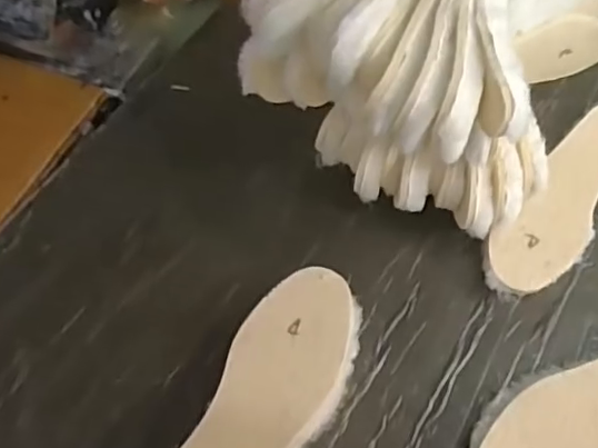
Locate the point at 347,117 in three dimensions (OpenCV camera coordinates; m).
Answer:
(0.045, -0.097, 0.565)

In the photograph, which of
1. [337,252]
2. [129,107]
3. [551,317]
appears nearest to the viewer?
[551,317]

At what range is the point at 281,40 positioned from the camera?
1.631 feet

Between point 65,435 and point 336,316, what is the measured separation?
24.3 cm

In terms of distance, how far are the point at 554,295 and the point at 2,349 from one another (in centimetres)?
50.5

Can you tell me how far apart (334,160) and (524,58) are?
216 millimetres

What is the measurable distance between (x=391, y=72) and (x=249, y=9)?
14.1 centimetres

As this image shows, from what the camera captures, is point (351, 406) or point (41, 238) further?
point (41, 238)

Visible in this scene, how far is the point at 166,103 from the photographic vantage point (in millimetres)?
735

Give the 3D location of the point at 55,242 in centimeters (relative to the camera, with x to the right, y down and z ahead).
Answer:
(-23.1, 1.8, 65.6)

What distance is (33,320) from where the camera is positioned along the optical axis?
0.621m

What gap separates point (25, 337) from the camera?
61.3 cm

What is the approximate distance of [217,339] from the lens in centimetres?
59.8

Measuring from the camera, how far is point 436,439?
1.719 feet

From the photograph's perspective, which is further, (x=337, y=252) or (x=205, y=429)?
(x=337, y=252)

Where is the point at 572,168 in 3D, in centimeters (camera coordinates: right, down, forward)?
(28.3, -5.7, 60.8)

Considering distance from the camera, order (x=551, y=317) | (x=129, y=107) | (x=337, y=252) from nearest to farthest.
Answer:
(x=551, y=317) → (x=337, y=252) → (x=129, y=107)

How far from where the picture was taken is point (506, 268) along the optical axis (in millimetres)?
571

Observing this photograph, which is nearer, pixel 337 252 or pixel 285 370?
pixel 285 370

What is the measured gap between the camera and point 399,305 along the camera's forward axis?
0.591 metres

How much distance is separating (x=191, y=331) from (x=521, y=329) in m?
0.305

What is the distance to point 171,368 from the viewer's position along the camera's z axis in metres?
0.587

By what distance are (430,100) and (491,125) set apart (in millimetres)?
56
